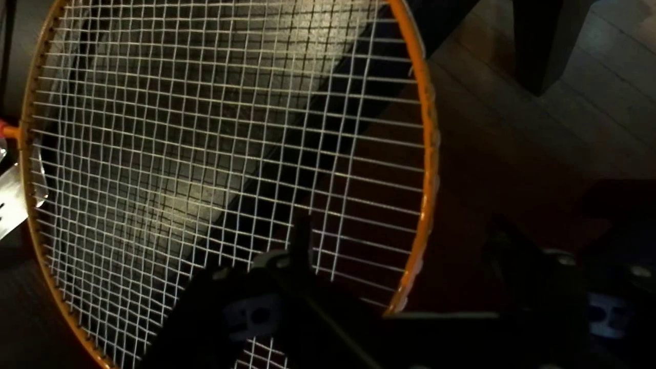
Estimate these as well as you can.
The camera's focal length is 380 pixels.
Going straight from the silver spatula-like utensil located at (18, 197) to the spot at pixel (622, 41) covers 98 centimetres.
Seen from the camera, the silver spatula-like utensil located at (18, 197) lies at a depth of 33 centimetres.
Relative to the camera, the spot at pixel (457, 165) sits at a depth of 88 centimetres.
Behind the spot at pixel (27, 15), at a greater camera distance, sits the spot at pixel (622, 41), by 41 centimetres.
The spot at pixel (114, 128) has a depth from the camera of 27 centimetres.
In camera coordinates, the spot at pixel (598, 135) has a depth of 76 centimetres.
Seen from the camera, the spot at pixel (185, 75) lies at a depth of 23 centimetres.
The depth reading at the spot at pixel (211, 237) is 23 centimetres.
